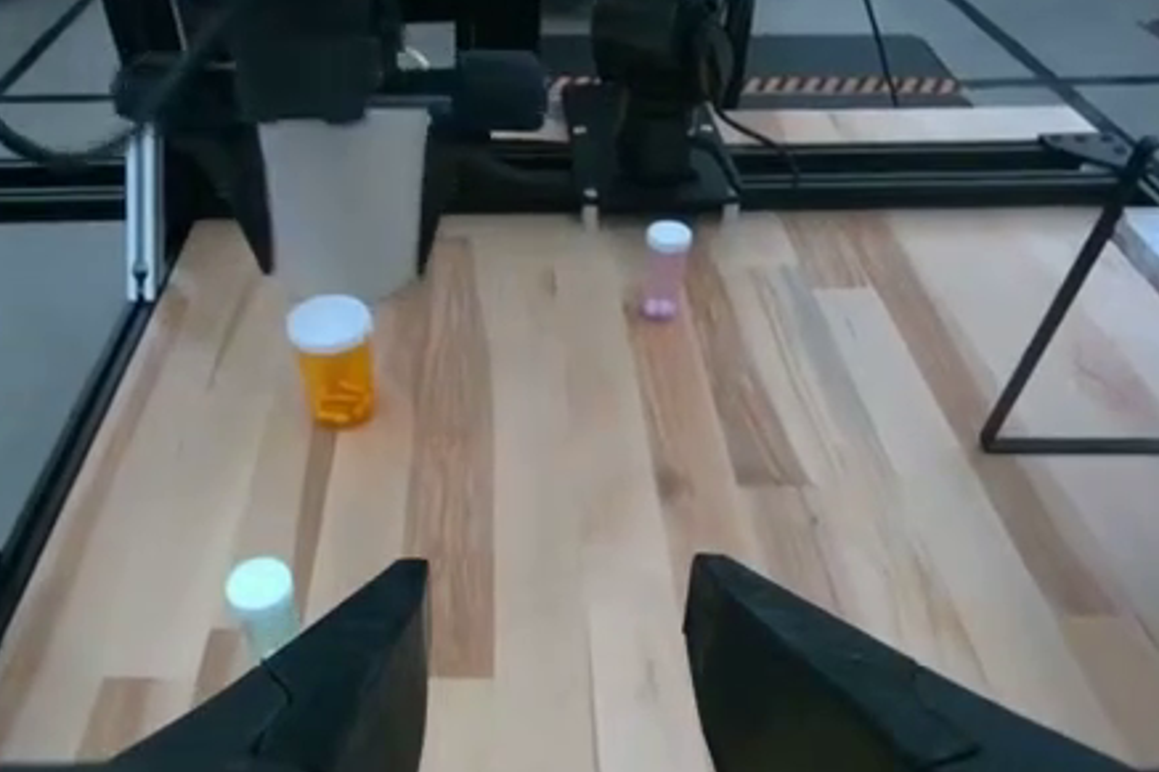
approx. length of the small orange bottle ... 7.3 cm
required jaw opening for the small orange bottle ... 3.8 cm
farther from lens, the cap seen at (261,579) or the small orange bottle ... the small orange bottle
